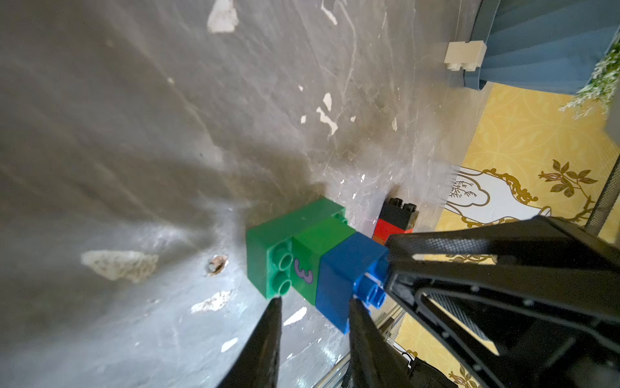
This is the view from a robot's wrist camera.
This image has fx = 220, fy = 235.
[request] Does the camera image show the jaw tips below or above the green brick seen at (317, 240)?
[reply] below
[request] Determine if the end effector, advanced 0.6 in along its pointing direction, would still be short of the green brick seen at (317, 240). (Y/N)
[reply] Y
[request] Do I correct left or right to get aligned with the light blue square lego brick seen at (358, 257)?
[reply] right
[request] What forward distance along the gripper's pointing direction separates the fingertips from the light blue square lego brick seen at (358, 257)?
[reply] 21 mm
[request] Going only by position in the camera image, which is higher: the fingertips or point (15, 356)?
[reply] the fingertips
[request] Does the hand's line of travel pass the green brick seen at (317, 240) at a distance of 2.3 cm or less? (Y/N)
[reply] Y
